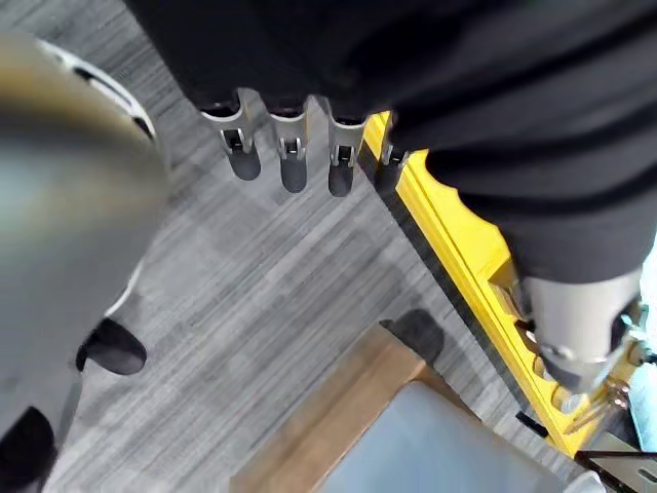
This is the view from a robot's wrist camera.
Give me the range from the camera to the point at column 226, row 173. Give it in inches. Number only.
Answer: 23
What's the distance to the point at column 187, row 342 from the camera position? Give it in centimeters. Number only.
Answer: 65
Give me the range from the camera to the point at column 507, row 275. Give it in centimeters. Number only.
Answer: 57
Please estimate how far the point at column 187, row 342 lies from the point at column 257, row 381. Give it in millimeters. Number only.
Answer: 178
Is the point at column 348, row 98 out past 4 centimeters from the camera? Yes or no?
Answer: Yes.
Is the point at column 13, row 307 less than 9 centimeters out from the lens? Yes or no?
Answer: No.
